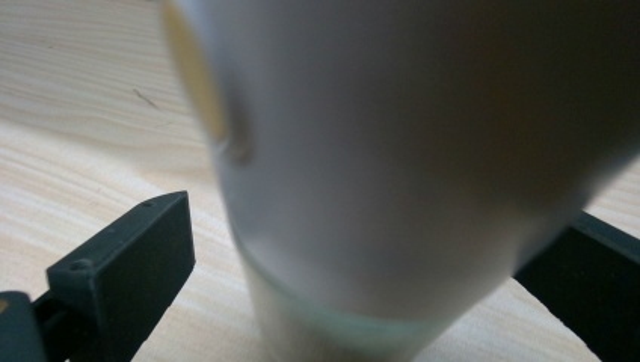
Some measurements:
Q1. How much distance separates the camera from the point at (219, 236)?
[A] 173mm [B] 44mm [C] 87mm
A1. A

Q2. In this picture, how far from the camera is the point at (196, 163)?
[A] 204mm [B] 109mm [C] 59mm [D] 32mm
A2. A

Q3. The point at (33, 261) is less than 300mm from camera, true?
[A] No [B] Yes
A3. B

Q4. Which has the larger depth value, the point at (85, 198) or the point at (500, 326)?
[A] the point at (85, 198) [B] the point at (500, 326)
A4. A

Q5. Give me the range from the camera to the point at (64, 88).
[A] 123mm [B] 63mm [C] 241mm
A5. C

